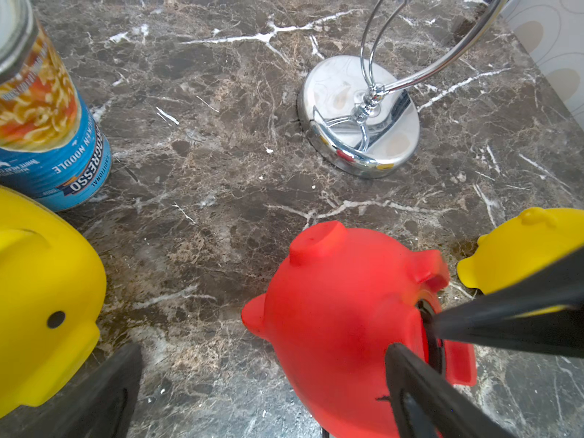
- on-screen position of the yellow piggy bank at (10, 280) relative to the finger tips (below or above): above
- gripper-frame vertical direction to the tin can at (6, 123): up
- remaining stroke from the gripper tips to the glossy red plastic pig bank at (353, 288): 1.1 in
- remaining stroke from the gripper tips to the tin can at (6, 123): 2.4 in
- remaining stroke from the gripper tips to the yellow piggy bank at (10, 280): 0.5 in
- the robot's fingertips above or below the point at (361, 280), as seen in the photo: below
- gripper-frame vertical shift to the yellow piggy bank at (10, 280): up 1.0 in
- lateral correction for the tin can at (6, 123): left 4.8 in
